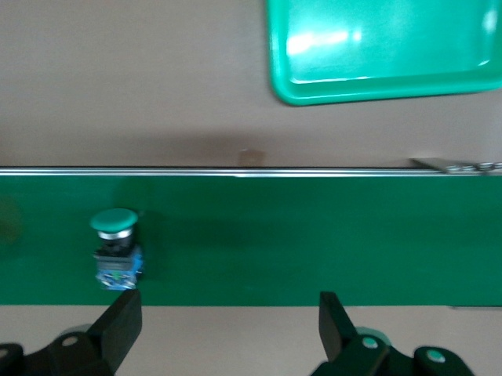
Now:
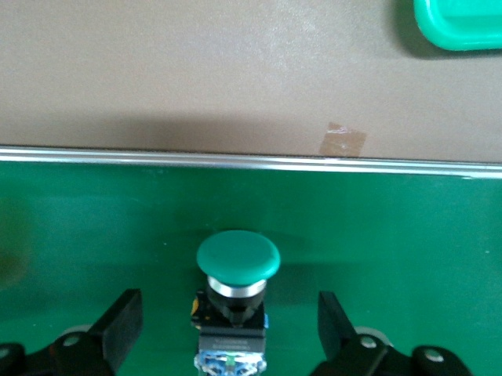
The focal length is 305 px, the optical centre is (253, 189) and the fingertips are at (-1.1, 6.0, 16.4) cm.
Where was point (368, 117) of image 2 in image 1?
[264, 142]
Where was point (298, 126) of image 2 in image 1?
[221, 148]
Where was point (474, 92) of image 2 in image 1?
[328, 125]
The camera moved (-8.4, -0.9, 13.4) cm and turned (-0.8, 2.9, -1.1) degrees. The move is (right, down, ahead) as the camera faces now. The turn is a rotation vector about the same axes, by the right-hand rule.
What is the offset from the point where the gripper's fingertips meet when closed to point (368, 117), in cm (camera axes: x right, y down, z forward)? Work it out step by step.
Match in image 1: (264, 142)
Lens distortion: small
With the camera's turn undone = (264, 142) rotated by (0.8, -2.9, 1.1) degrees = (250, 138)
Disparity in x = 250 − 368 = -118 px
Pixels from centre = 250 − 253 = -3 px
Depth = (focal length × move right − pixels from centre × move ahead) / disparity = (305 × (-8.4) − (-3) × 13.4) / (-118) = (-2562 − (-40.2)) / (-118) = -2521.8 / (-118) = 21.4 cm
Right of the camera = (x − centre x) × depth / focal length = (368 − 253) × 21.4 / 305 = 8.1 cm
Down from the camera = (y − centre y) × depth / focal length = (117 − 189) × 21.4 / 305 = -5.1 cm
From the fingertips = (right, down, depth) − fingertips = (8.1, -5.1, 21.4) − (-1.1, 6.0, 16.4) = (9.2, -11.1, 5.0) cm
If I closed now, would that point be between the fingertips? no
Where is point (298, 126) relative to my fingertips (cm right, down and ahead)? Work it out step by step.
Match in image 1: (221, 148)
Lens distortion: small
With the camera's turn undone = (221, 148) rotated by (0.8, -2.9, 1.1) degrees = (206, 143)
Disparity in x = 206 − 298 = -92 px
Pixels from centre = 206 − 253 = -47 px
Depth = (focal length × move right − pixels from centre × move ahead) / disparity = (305 × (-8.4) − (-47) × 13.4) / (-92) = (-2562 − (-629.8)) / (-92) = -1932.2 / (-92) = 21.0 cm
Right of the camera = (x − centre x) × depth / focal length = (298 − 253) × 21.0 / 305 = 3.1 cm
Down from the camera = (y − centre y) × depth / focal length = (126 − 189) × 21.0 / 305 = -4.3 cm
From the fingertips = (right, down, depth) − fingertips = (3.1, -4.3, 21.0) − (-1.1, 6.0, 16.4) = (4.2, -10.3, 4.6) cm
If I closed now, would that point be between the fingertips? no
